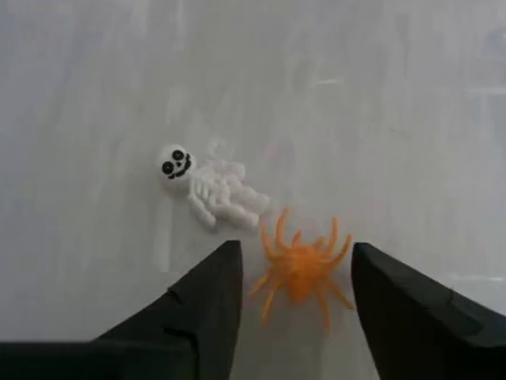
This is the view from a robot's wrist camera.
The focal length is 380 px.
If I want to set a napkin beside the white skeleton trinket at <211, 188> on the side away from the orange spider trinket at <300, 273>, which side of the white skeleton trinket at <211, 188> is that in the image, right or left?
A) right
B) left
B
If the picture were mirrored horizontally, on which side of the white skeleton trinket at <211, 188> would the orange spider trinket at <300, 273> show up, left or right?
A) right
B) left
B
